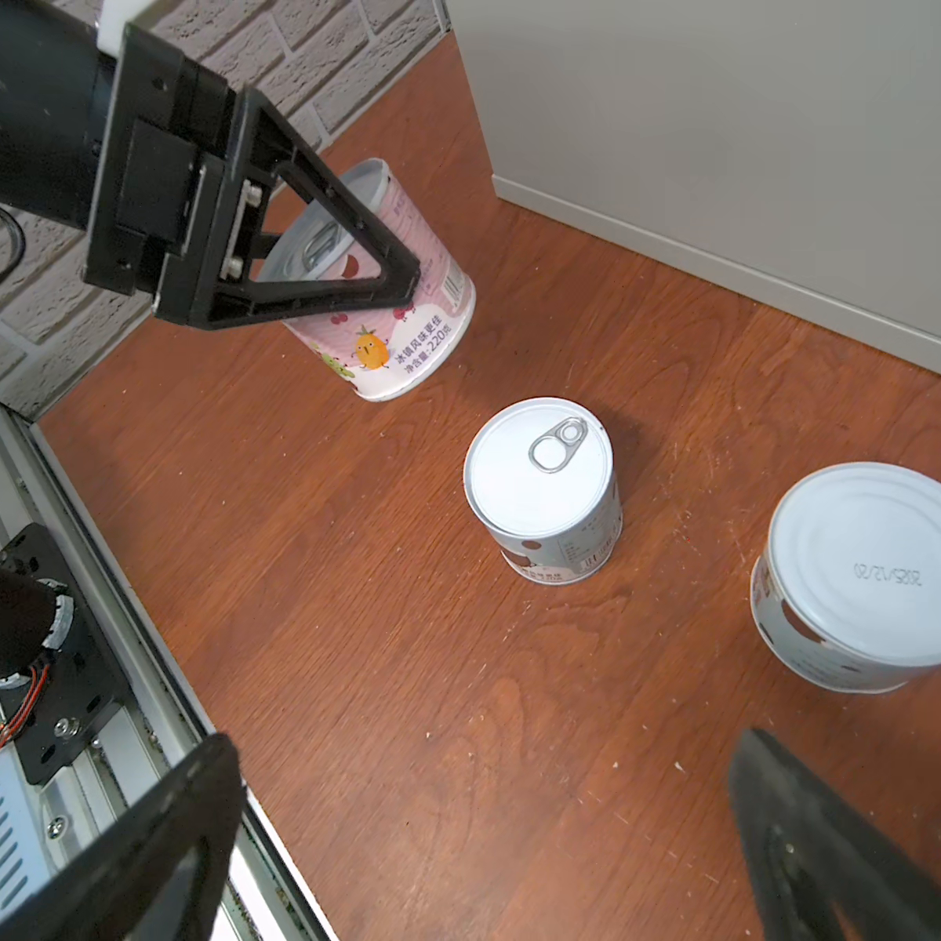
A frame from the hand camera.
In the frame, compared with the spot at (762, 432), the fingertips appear lower.
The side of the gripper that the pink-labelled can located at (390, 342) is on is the left.
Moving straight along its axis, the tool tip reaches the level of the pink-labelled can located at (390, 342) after 154 mm.
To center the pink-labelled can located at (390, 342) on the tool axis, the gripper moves 36 mm left and 30 mm up.
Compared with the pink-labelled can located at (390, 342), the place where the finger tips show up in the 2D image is lower.
